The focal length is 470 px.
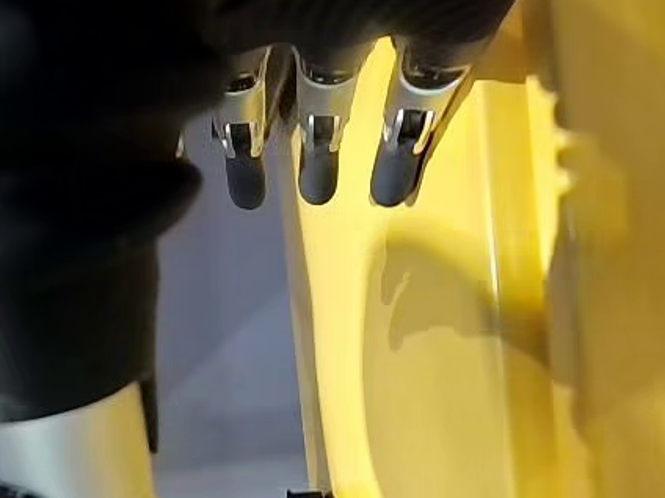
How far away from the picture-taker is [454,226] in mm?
131

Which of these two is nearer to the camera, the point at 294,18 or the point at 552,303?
the point at 294,18

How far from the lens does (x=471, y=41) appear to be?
3.21 inches

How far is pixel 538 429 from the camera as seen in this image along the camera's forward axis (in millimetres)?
110

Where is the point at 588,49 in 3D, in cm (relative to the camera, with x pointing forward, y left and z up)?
(10.0, -5.0, 3.9)

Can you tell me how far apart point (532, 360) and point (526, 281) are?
18mm

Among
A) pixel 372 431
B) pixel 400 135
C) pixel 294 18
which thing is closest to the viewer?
pixel 294 18

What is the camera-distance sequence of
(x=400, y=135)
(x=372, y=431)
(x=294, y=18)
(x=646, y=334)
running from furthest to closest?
1. (x=372, y=431)
2. (x=400, y=135)
3. (x=646, y=334)
4. (x=294, y=18)

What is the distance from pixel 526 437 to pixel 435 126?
0.078 metres

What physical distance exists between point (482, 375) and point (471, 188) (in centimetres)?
4.8

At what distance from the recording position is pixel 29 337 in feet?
0.161

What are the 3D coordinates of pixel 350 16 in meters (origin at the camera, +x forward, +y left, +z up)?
(0.069, -0.002, 0.033)

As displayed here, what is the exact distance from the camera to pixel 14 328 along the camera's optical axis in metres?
0.048

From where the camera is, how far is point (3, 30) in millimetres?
38

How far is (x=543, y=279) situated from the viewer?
0.351 ft

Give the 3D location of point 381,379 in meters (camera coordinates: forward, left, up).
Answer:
(0.213, -0.022, -0.059)

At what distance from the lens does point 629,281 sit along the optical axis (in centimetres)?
9.6

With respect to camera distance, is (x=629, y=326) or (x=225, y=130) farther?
(x=225, y=130)

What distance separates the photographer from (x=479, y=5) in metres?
0.071

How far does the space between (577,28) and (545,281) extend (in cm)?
5.1

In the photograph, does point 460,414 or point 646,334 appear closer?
point 646,334

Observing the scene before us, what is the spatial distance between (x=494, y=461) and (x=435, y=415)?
36 millimetres
